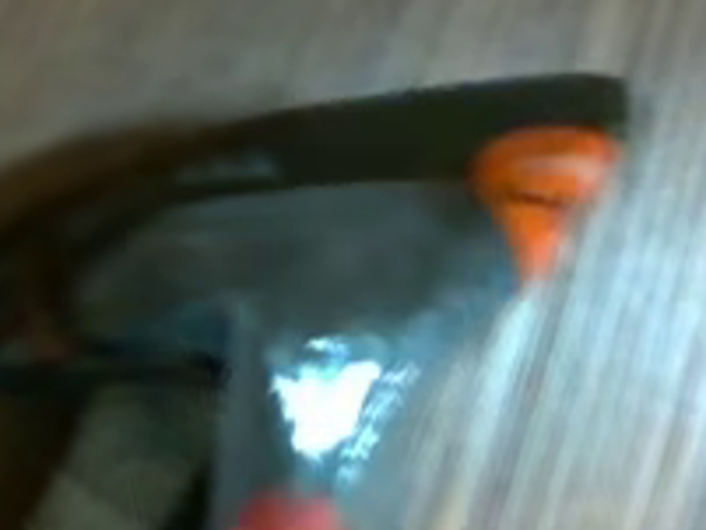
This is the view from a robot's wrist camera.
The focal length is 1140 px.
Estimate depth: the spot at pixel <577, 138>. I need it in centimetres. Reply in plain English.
About 12.3 cm from the camera.
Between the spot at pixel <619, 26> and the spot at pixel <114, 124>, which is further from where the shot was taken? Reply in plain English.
It would be the spot at pixel <619, 26>.
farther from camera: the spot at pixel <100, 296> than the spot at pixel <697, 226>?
No.
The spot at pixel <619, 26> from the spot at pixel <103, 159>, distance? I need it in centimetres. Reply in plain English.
Approximately 7.9 cm.
